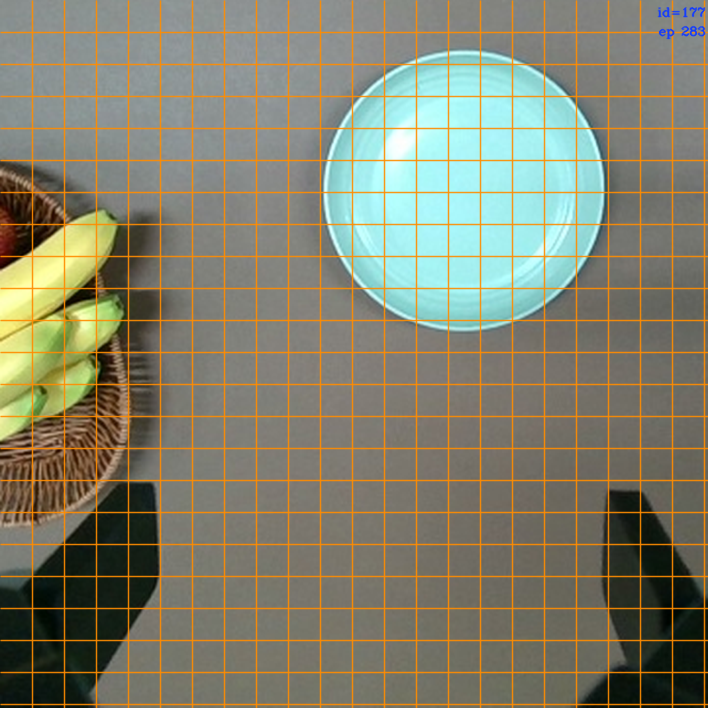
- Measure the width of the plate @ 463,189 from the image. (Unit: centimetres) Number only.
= 20.0
